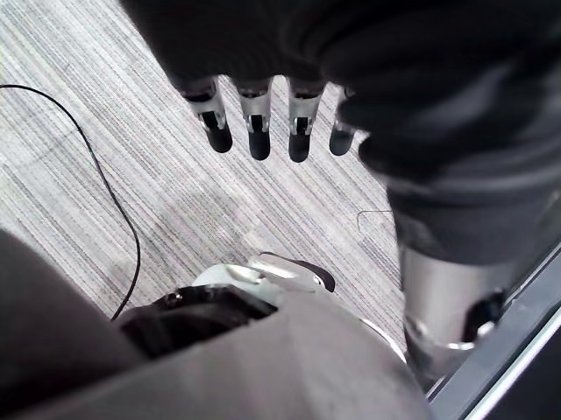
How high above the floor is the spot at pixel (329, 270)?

Around 0.000 m.

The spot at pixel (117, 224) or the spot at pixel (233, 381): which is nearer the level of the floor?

The spot at pixel (117, 224).

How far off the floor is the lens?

Around 0.607 m.

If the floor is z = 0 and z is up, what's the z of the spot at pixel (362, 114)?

Around 0.547 m.

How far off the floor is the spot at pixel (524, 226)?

Around 0.552 m.

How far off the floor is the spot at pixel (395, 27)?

Around 0.563 m.

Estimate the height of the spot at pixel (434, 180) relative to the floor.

Around 0.551 m.

